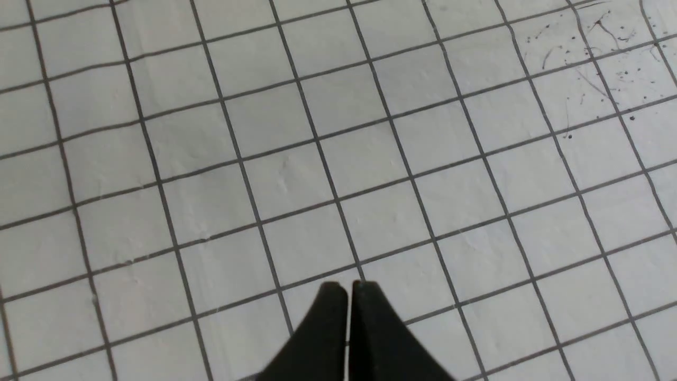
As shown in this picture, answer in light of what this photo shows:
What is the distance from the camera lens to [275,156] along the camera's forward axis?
0.936ft

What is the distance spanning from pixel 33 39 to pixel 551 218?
332 millimetres

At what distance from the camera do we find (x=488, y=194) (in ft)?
0.955

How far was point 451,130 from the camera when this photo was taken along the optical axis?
0.298 meters

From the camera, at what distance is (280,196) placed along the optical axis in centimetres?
28.0

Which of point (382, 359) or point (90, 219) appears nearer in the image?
point (382, 359)

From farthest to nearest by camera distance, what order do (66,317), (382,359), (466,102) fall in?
(466,102) > (66,317) > (382,359)

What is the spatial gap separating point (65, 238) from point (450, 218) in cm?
21.9

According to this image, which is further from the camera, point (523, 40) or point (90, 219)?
point (523, 40)

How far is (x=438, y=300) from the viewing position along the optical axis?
10.83 inches

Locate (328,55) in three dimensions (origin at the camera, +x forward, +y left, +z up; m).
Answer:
(0.302, 0.008, 0.089)

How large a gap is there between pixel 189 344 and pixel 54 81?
174 mm

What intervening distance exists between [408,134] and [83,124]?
7.58 inches

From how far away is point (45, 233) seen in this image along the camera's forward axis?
26.5 centimetres

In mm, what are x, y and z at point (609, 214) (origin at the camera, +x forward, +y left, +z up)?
(296, -165, -11)

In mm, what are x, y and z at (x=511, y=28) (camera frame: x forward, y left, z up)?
(316, -113, 111)

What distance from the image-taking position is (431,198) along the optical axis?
28.8 cm

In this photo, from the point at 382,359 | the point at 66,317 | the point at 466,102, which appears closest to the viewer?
the point at 382,359

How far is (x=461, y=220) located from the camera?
28.6cm

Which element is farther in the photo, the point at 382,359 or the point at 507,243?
the point at 507,243

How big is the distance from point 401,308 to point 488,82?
15.4 cm

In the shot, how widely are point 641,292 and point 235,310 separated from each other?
24.0cm

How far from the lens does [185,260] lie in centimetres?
26.8
